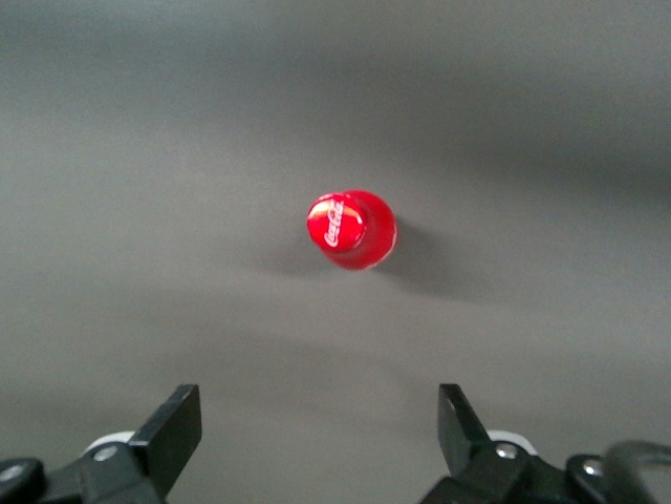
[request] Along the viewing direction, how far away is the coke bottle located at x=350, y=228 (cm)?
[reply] 17.6
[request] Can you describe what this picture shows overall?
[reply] A red object with a shiny round top and white Coca-Cola lettering stands on a plain grey surface, seen from above. Two black gripper fingers reach in from the bottom corners. Soft shadows fall across the surface.
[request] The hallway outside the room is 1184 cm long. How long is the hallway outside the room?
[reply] 1184 cm
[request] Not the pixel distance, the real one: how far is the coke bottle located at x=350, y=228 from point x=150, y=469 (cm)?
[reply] 11.2
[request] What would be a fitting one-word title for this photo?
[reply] Reaching
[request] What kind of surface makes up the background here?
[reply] A plain grey surface
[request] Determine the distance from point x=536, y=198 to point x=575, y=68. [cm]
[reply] 11.5
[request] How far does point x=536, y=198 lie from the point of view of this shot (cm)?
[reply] 34.2
